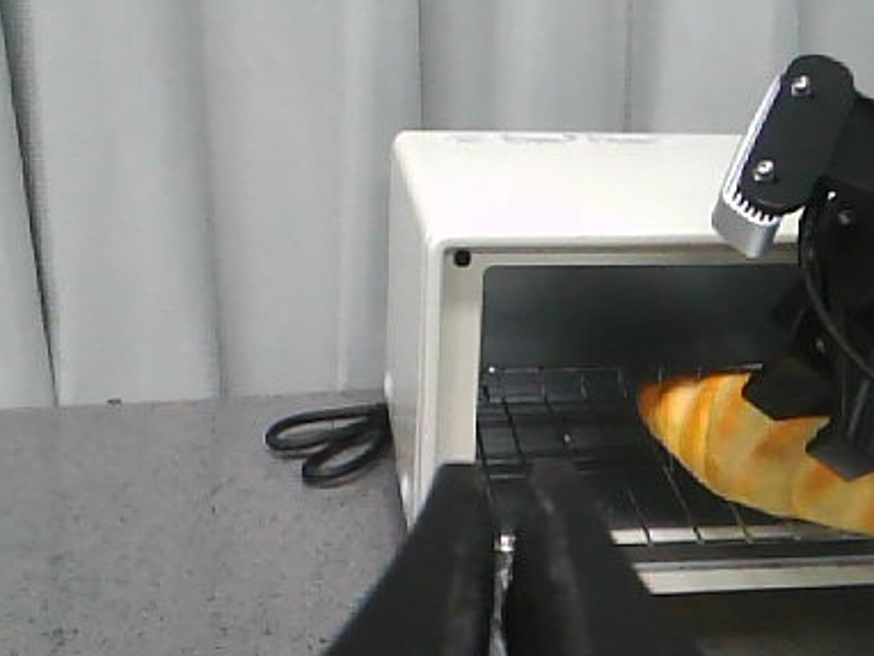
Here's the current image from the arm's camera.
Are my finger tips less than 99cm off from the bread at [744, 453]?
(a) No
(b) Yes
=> (b)
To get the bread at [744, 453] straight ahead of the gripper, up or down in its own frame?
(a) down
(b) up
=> (a)
